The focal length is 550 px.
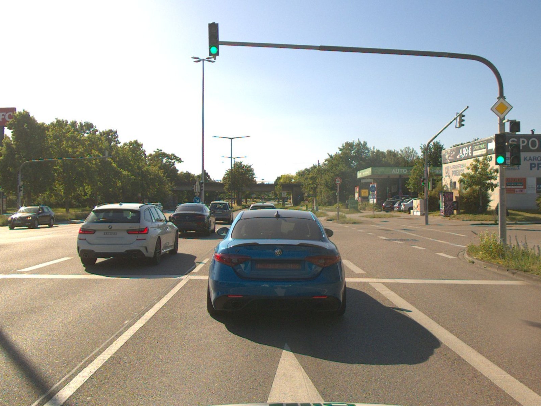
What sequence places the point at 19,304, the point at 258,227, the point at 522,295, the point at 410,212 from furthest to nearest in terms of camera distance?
the point at 410,212
the point at 522,295
the point at 19,304
the point at 258,227

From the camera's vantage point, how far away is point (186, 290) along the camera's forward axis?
31.3 feet

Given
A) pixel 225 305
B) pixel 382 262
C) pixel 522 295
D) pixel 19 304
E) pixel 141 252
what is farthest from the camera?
pixel 382 262

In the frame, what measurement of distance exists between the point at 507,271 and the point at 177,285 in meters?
7.62

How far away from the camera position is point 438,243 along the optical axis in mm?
21420

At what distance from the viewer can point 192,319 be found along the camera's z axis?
7328mm

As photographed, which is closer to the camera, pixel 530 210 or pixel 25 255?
pixel 25 255

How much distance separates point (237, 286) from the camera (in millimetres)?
6409

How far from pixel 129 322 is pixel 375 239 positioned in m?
17.4

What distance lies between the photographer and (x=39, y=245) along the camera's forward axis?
64.6 ft

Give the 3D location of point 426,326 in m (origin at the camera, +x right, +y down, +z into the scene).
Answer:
(1.97, 1.49, 6.87)

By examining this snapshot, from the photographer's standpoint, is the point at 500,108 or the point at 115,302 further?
the point at 500,108

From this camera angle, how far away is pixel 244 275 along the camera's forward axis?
21.3ft

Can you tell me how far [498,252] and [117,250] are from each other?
945 cm

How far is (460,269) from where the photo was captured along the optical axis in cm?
1284

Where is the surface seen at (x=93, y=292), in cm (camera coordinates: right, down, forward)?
(-296, 143, 920)

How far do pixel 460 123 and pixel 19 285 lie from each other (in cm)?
2863

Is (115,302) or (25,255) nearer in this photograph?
(115,302)

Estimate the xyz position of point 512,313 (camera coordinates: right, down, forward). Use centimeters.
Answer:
(352, 152, 786)

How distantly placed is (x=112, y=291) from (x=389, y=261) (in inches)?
310

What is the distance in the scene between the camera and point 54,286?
10.1 m

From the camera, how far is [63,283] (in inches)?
405

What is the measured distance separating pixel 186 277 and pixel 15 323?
440 cm
